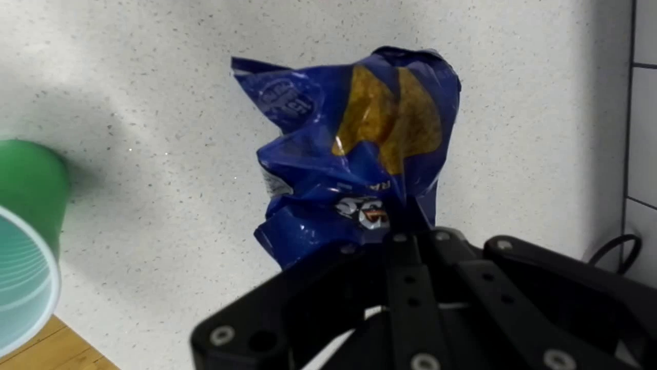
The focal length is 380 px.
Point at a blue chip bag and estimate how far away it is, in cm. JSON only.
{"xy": [363, 113], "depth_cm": 13.0}
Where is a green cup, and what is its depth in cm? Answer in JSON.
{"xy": [35, 186], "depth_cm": 18.5}
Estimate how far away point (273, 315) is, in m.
0.093
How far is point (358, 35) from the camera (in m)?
0.296
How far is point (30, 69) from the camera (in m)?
0.230
